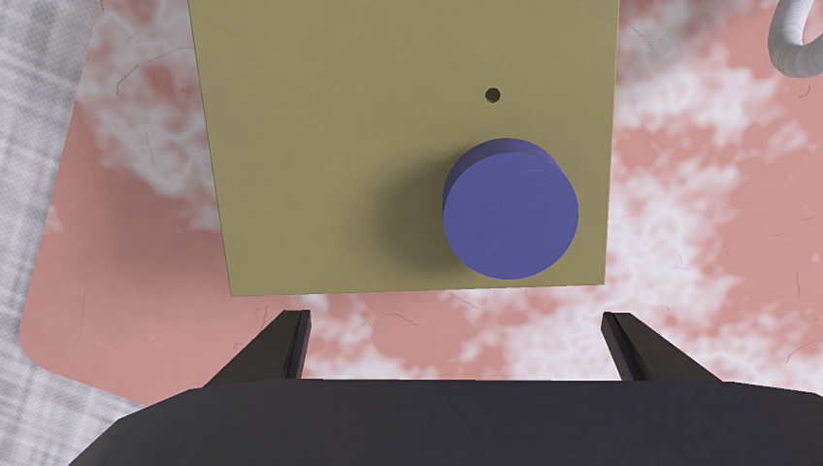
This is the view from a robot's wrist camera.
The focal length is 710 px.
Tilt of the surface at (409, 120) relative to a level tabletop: 0°
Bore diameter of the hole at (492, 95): 0.2 inches
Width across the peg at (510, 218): 1.5 inches
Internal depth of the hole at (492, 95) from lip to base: 0.2 inches
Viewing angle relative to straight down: 20°
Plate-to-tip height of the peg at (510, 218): 0.7 inches
